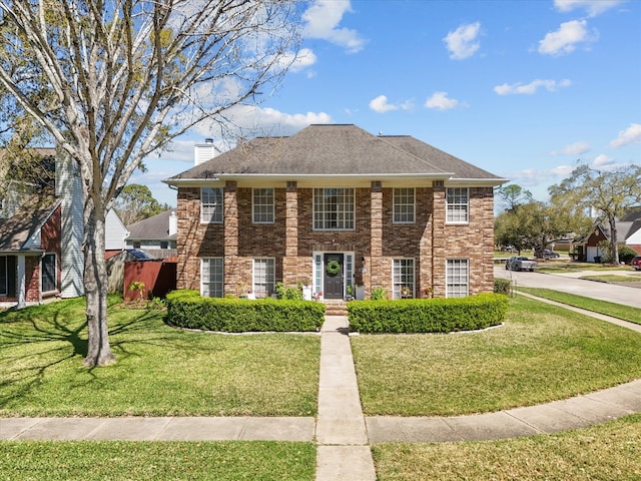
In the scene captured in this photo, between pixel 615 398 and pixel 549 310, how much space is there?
33.1ft

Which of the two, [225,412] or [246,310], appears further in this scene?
[246,310]

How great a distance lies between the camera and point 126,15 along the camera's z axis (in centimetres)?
733

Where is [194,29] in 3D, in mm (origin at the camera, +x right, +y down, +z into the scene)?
(-3163, -5305, 9414)

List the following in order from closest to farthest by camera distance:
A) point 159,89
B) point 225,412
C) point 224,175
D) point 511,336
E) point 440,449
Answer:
point 440,449
point 225,412
point 159,89
point 511,336
point 224,175

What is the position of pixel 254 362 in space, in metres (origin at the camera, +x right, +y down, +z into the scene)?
(-1.74, 3.23, 9.93)

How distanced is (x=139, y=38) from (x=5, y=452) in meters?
9.20

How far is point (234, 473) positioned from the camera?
509 centimetres

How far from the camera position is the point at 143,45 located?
10859 mm

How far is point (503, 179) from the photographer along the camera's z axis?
16.9 meters

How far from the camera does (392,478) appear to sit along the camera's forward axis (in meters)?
5.00

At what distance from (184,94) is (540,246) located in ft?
199

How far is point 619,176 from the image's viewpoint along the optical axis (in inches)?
1762

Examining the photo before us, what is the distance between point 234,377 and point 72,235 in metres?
17.0

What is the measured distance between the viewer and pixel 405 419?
6.83m

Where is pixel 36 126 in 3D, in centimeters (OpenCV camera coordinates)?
(-1171, -469, 1543)

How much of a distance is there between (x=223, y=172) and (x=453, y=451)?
13737mm

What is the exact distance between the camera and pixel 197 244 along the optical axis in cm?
1762

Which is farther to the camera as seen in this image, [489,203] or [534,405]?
[489,203]

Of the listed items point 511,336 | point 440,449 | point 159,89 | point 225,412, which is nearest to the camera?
point 440,449

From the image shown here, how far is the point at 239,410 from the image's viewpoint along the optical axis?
7121 mm

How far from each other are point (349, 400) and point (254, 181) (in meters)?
11.1

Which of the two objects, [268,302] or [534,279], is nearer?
[268,302]
